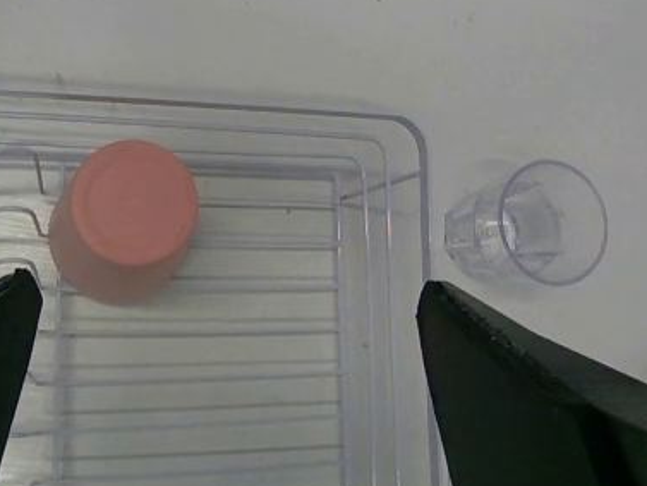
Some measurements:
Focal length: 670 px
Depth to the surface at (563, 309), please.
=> The depth is 561 millimeters.
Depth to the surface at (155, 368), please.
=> The depth is 450 millimeters.
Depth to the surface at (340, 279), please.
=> The depth is 500 millimeters.
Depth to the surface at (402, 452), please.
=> The depth is 504 millimeters.
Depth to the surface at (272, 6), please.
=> The depth is 502 millimeters.
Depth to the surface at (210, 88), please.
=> The depth is 481 millimeters.
